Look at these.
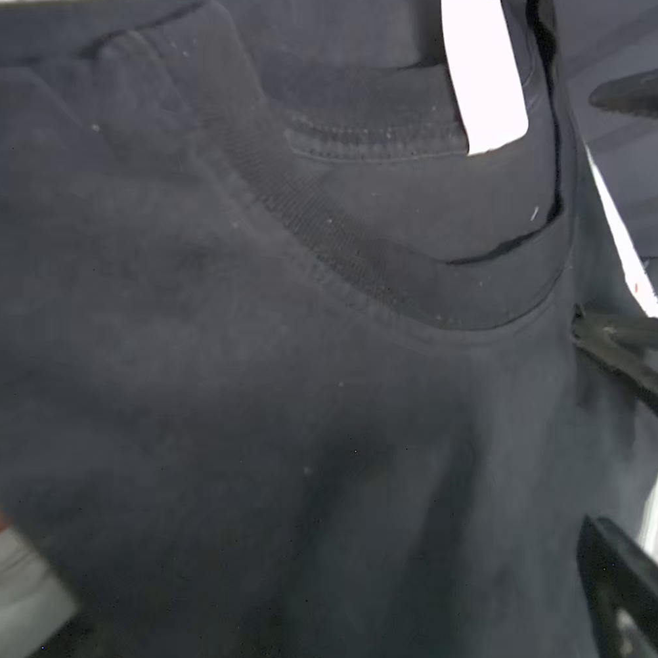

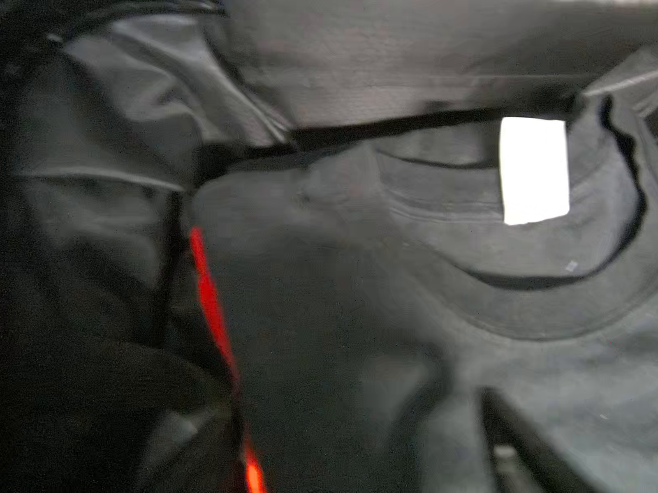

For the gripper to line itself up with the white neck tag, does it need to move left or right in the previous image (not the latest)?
right

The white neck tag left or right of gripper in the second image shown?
right

